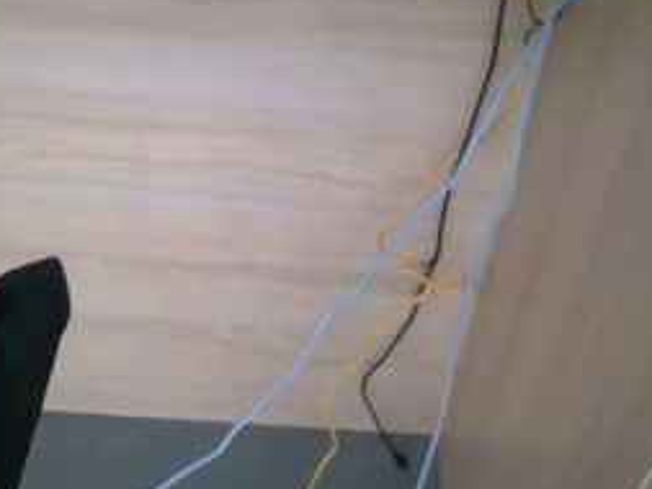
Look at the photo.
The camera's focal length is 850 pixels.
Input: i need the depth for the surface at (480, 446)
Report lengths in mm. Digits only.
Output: 1051
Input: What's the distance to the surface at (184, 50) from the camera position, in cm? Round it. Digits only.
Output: 95
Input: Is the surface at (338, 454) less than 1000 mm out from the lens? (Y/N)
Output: N
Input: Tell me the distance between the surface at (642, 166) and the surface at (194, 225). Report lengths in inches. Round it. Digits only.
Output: 24
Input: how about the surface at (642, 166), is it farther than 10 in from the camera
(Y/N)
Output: Y
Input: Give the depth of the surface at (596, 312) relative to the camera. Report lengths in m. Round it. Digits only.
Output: 0.70
